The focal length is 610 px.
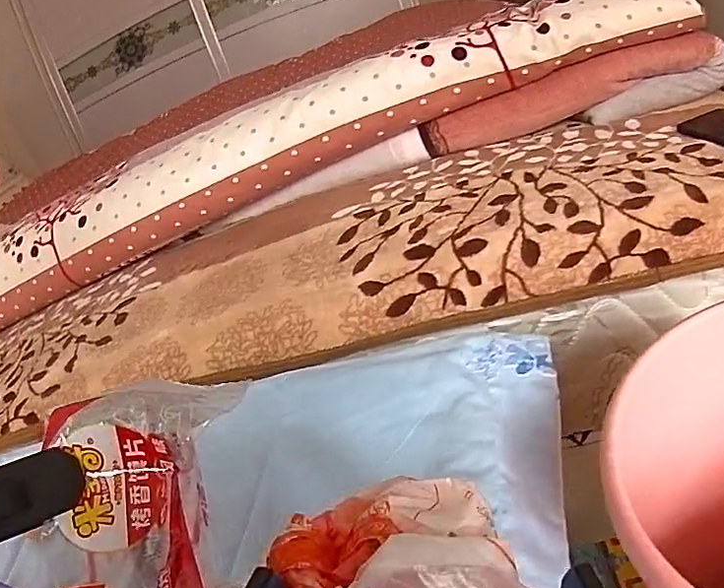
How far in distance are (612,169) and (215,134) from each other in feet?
1.491

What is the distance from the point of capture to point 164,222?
2.408 ft

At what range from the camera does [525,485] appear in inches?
10.43

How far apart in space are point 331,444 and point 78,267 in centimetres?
58.5

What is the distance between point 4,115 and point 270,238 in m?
2.301

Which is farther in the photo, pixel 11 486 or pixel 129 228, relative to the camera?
pixel 129 228

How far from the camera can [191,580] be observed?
0.462ft

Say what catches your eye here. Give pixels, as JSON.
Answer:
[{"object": "crumpled orange-and-clear plastic bag", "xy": [403, 576]}]

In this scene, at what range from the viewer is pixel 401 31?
1454mm

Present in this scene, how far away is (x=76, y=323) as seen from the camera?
0.689 meters

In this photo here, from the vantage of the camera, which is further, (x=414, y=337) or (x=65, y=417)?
(x=414, y=337)

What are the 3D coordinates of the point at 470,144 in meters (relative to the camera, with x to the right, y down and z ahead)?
(0.119, -0.175, 0.678)

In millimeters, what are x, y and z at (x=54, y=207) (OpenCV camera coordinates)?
(-455, -149, 822)

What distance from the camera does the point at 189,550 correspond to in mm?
145

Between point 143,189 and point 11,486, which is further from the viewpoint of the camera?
point 143,189

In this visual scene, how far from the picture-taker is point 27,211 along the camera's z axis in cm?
156.7

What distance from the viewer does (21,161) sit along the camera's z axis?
2.238m

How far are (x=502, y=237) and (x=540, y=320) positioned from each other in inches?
2.92
